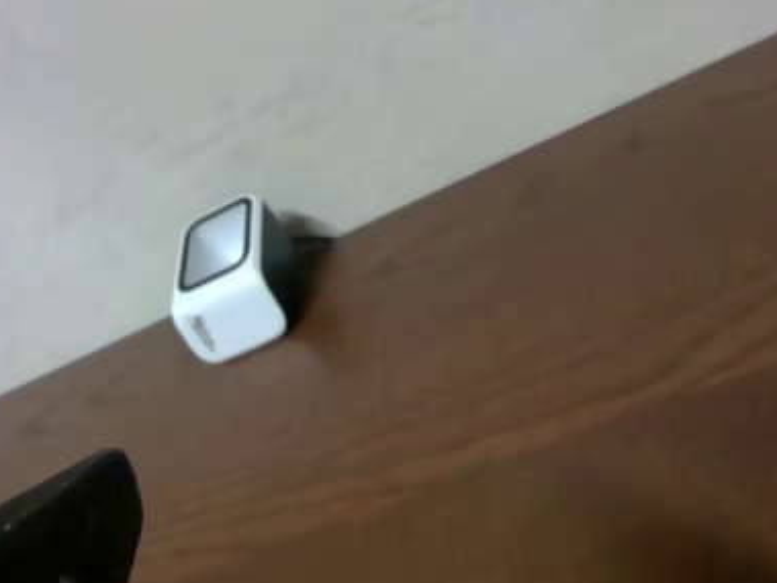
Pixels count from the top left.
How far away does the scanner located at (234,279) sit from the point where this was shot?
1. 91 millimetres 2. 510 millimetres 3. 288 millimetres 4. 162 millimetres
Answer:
2
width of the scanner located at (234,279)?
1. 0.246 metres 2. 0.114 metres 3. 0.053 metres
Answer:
2
